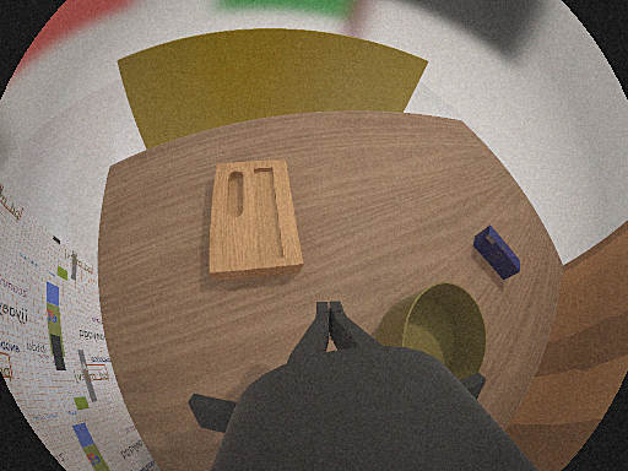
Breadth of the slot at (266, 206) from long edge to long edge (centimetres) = 2.4 cm
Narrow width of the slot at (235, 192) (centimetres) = 1.9 cm
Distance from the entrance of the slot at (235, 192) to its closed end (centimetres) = 1.2 cm
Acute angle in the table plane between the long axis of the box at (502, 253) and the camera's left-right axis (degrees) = 41°
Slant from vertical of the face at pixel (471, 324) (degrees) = 1°
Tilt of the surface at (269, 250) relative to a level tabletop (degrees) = 0°
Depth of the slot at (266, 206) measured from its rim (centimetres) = 0.7 cm
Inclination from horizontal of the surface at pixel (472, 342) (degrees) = 89°
